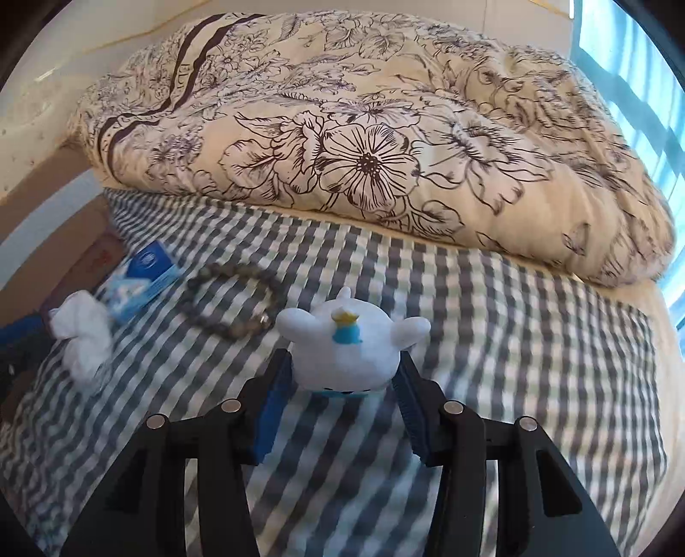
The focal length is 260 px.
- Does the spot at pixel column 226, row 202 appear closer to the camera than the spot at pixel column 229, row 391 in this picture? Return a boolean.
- false
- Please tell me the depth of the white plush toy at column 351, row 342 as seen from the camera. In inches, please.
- approx. 3.4 inches
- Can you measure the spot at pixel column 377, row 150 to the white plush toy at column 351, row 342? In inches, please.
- approx. 7.0 inches
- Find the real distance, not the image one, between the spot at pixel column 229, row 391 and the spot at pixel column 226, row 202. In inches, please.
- approx. 7.7 inches
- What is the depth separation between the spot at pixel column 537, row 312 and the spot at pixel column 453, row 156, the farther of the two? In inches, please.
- approx. 1.2 inches
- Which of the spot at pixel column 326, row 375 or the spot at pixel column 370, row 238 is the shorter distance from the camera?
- the spot at pixel column 326, row 375
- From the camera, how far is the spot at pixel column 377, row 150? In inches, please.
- approx. 7.9 inches
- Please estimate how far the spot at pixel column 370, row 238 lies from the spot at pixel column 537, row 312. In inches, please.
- approx. 5.8 inches
